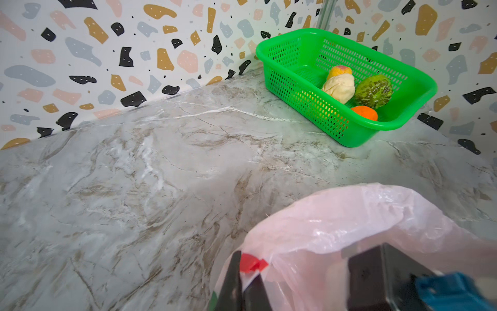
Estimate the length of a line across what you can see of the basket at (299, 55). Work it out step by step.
Physical span ≈ 34.8 cm
Opposite edges: (256, 50), (408, 120)
Span in the image = √((408 - 256)² + (120 - 50)²) = 167 px
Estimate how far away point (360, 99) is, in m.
0.433
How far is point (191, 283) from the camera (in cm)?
24.6
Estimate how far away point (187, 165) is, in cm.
35.7
